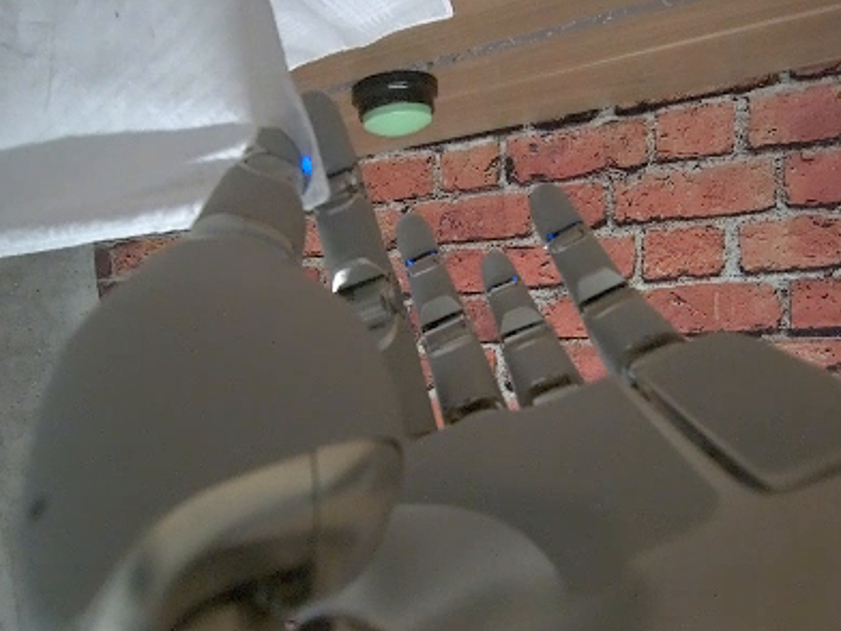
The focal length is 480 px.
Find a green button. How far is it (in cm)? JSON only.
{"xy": [402, 119], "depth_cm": 46.5}
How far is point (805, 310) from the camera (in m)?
0.581
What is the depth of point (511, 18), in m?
0.365
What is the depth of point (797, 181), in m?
0.574
